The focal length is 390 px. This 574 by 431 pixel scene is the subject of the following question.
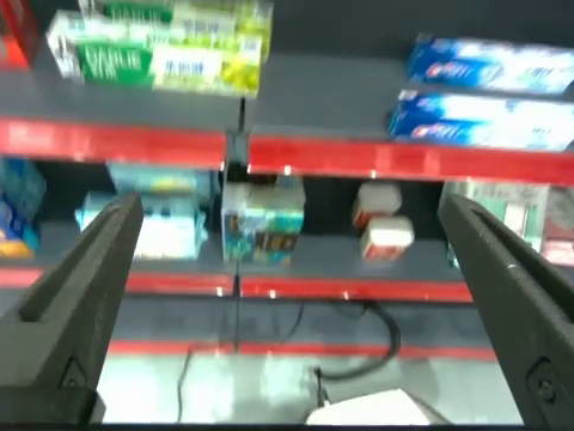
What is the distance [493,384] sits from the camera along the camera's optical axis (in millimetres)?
1243

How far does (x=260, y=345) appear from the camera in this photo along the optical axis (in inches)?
42.37

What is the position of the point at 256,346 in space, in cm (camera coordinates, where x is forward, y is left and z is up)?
(107.8, 8.4, -36.5)

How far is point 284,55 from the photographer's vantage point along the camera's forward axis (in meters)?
0.492

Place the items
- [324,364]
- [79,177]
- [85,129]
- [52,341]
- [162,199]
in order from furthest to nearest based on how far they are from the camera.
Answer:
[324,364]
[79,177]
[162,199]
[85,129]
[52,341]

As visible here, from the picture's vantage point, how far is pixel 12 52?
40.6 centimetres

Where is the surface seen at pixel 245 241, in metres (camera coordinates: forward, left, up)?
(0.688, 0.073, -0.046)

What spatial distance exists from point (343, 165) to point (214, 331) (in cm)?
77.2

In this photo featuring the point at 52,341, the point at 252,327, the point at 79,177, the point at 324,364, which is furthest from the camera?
the point at 324,364

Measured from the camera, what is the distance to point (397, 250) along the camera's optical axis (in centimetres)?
78.2

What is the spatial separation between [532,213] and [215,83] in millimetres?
713

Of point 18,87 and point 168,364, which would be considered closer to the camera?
point 18,87

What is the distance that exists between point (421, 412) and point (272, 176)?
741 millimetres

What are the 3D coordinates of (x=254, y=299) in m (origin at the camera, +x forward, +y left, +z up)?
(1.116, 0.094, -0.243)

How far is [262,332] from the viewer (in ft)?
3.547

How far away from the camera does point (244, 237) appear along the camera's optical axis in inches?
26.70

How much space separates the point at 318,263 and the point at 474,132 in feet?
1.416

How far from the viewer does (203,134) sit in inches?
16.11

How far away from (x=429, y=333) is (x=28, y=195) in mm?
1100

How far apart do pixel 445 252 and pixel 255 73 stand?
62.2 centimetres

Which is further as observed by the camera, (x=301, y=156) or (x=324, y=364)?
(x=324, y=364)

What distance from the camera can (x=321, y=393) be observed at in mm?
1141

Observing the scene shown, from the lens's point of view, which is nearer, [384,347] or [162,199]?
[162,199]
